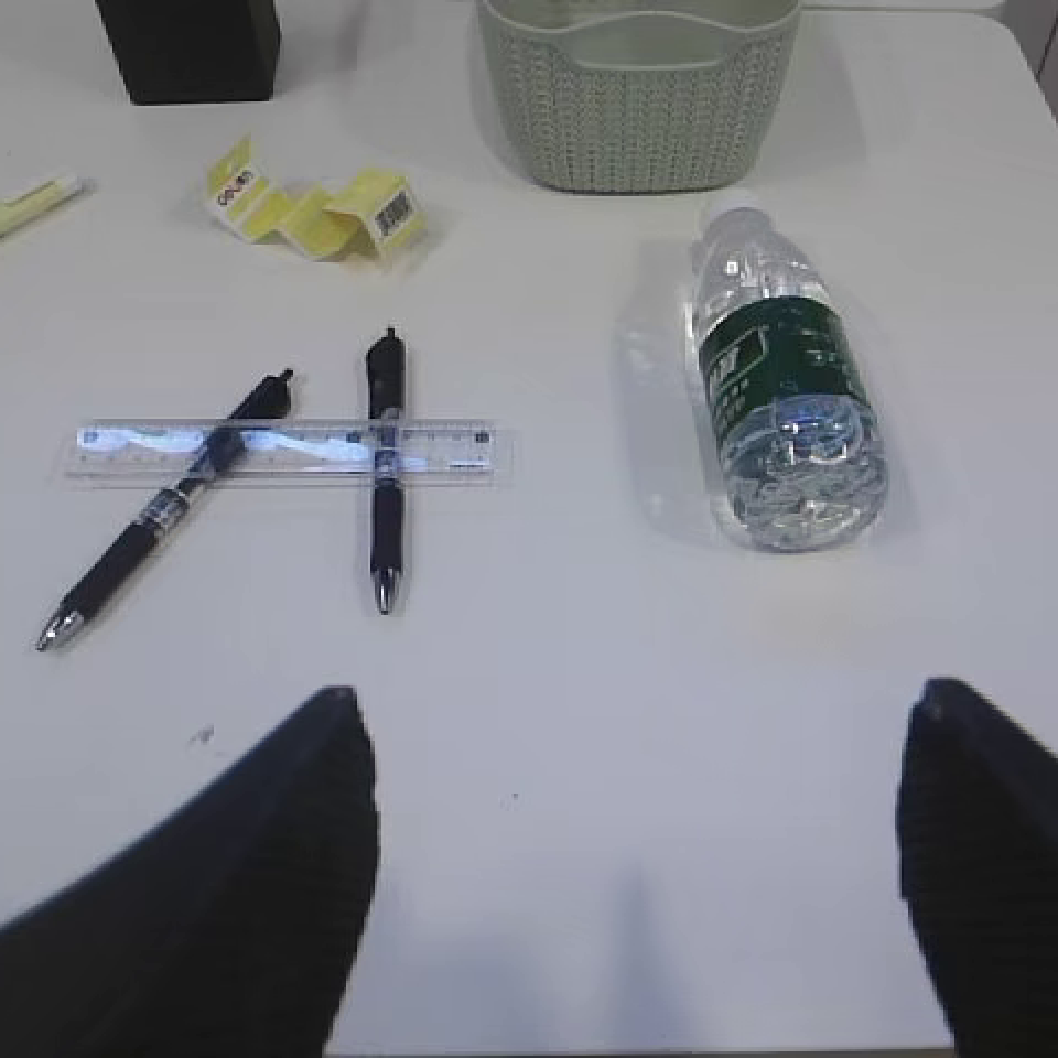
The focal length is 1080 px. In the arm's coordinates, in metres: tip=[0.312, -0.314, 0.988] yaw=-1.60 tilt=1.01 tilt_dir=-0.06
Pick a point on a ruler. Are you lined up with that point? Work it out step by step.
Ruler: at (113, 450)
Spot straight below the gripper: (588, 1013)
Gap right in the image ≈ -0.189 m
Gap up in the image ≈ 0.211 m
Image right, in the arm's axes = (cos(yaw), sin(yaw)) = (cos(-1.60), sin(-1.60)) = (-0.029, -1.000)
Image up, in the arm's axes = (-sin(yaw), cos(yaw)) = (1.000, -0.029)
Move = gap right · image right + gap up · image up = -0.189 · (-0.029, -1.000) + 0.211 · (1.000, -0.029) = (0.216, 0.183) m
New position = tip + move = (0.312, -0.314) + (0.216, 0.183) = (0.528, -0.131) m
Length of the move = √(0.216² + 0.183²) = 0.283 m
Lined up (within 0.02 m)? 0.283 ≥ 0.02, so no
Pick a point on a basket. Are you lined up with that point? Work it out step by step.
Basket: at (627, 98)
Spot straight below the gripper: (588, 1013)
Gap right in the image ≈ 0.016 m
Gap up in the image ≈ 0.380 m
Image right, in the arm's axes = (cos(yaw), sin(yaw)) = (cos(-1.60), sin(-1.60)) = (-0.029, -1.000)
Image up, in the arm's axes = (-sin(yaw), cos(yaw)) = (1.000, -0.029)
Move = gap right · image right + gap up · image up = 0.016 · (-0.029, -1.000) + 0.380 · (1.000, -0.029) = (0.380, -0.027) m
New position = tip + move = (0.312, -0.314) + (0.380, -0.027) = (0.692, -0.341) m
Length of the move = √(0.380² + (-0.027)²) = 0.381 m
Lined up (within 0.02 m)? 0.381 ≥ 0.02, so no
